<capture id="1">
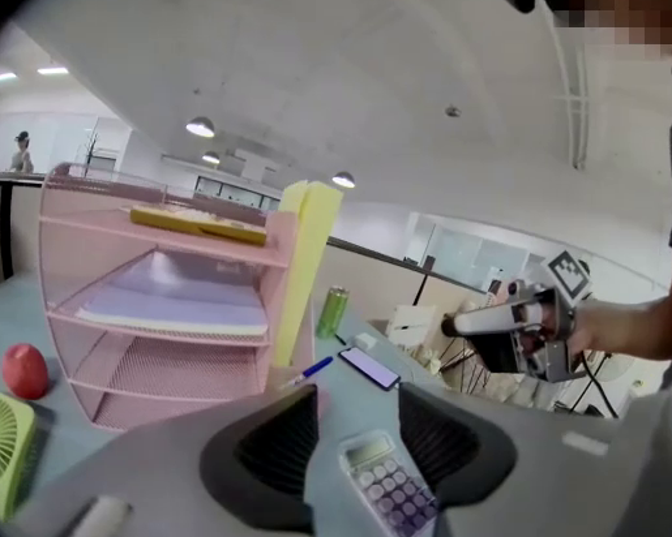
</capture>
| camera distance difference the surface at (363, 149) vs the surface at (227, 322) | 4.55 metres |
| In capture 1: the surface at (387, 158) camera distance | 4.80 metres |
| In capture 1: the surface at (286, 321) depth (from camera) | 0.25 metres |
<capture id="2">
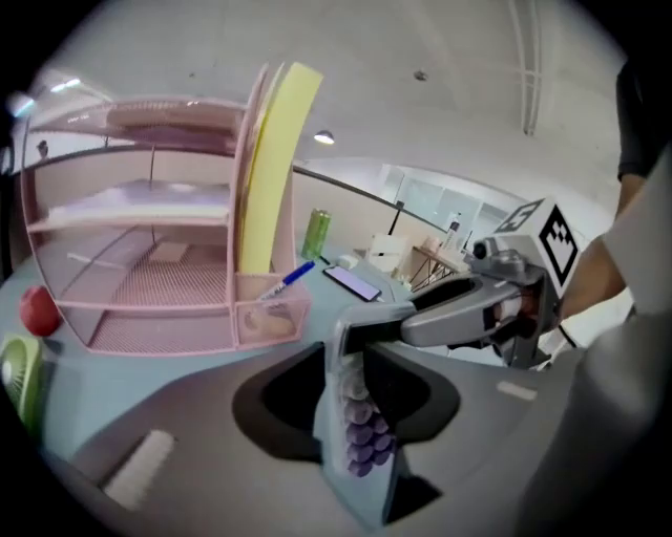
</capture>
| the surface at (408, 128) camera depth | 2.86 metres |
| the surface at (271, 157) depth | 0.14 metres |
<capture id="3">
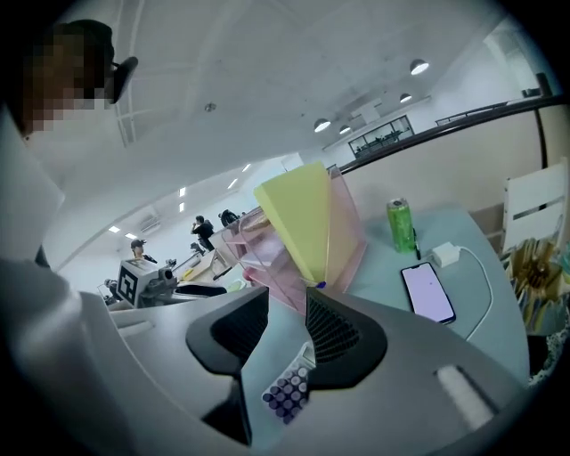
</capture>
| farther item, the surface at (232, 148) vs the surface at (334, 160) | the surface at (334, 160) |
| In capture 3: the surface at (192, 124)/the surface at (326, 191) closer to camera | the surface at (326, 191) |
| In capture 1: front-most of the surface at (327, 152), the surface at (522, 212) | the surface at (522, 212) |
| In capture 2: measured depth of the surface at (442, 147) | 2.46 metres |
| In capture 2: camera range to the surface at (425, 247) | 1.66 metres |
